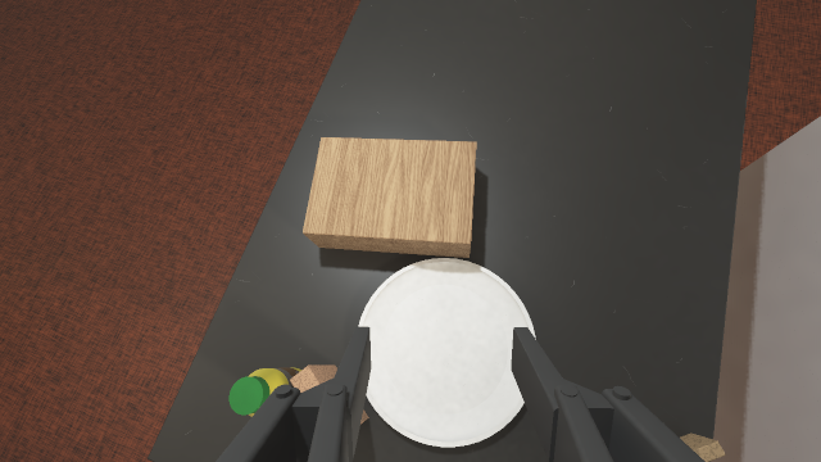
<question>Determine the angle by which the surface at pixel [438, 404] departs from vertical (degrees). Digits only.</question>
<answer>90</answer>
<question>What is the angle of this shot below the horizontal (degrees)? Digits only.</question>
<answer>70</answer>
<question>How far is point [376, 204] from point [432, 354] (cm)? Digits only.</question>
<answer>17</answer>
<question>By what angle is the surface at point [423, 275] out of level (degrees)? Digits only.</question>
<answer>21</answer>
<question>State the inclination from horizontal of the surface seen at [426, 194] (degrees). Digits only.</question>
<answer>0</answer>
